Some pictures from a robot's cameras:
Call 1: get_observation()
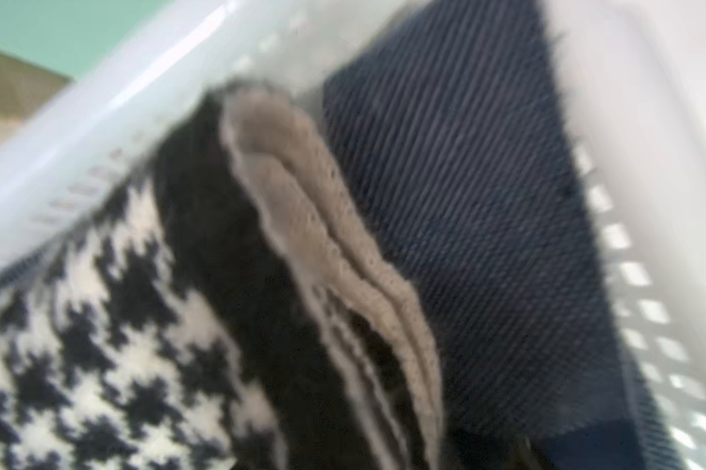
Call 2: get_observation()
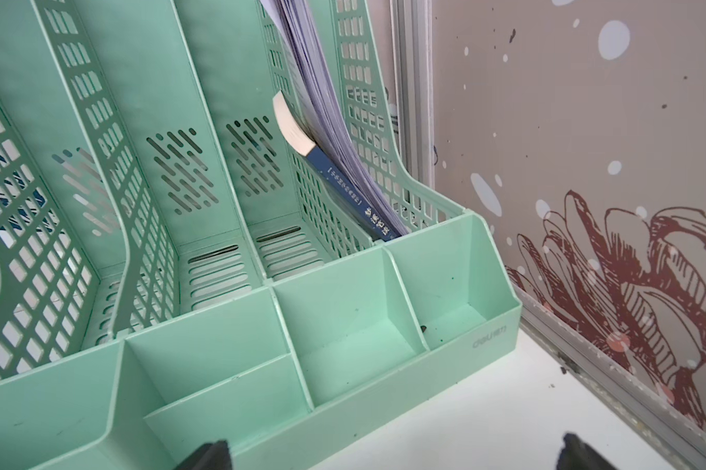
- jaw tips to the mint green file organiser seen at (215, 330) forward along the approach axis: 11.0cm
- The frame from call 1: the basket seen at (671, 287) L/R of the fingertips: Right
